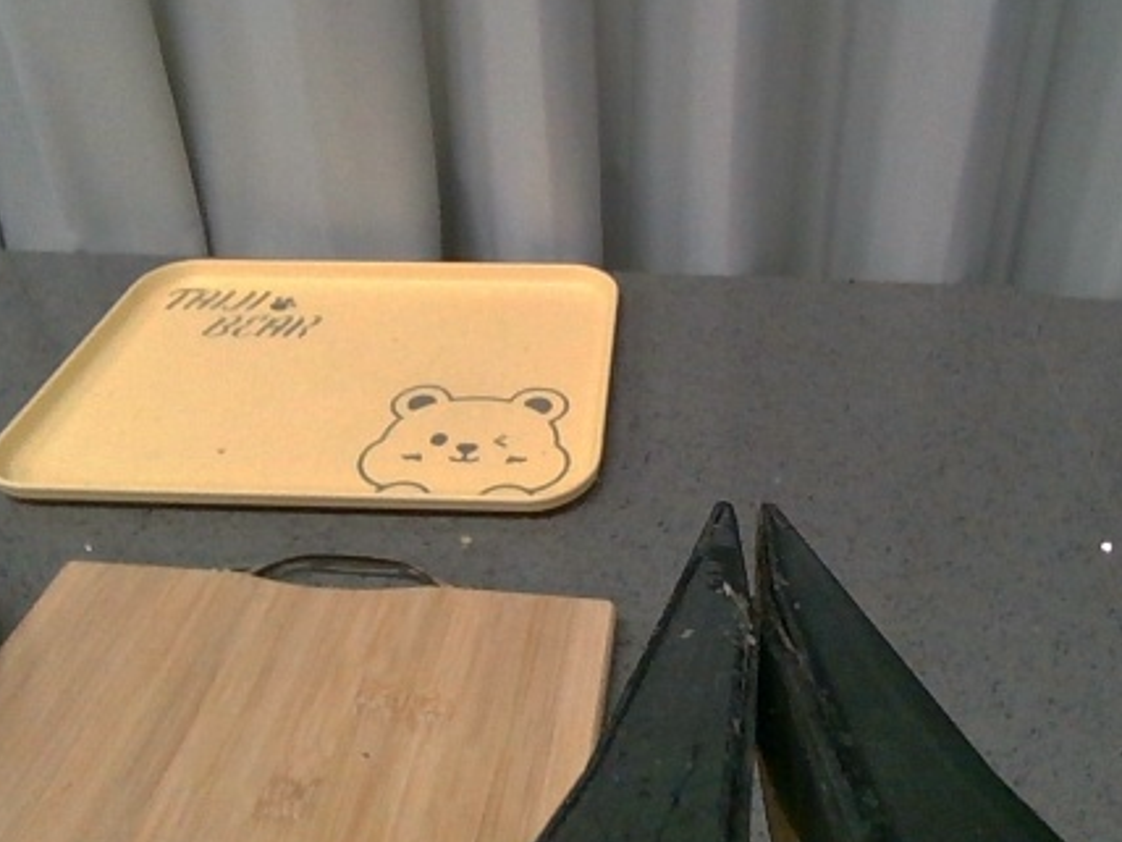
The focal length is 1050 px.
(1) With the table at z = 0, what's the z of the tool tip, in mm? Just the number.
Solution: 271
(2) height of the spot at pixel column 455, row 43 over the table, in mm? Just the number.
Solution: 154
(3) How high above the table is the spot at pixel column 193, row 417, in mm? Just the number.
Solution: 0
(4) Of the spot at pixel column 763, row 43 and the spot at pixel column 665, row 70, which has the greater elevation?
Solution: spot at pixel column 763, row 43
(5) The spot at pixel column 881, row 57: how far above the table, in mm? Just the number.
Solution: 149
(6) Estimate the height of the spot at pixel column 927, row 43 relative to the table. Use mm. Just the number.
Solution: 162
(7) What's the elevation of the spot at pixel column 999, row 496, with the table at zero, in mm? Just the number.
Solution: 0
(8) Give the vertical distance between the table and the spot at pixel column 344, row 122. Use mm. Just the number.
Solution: 112
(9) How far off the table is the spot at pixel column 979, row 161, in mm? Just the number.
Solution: 89
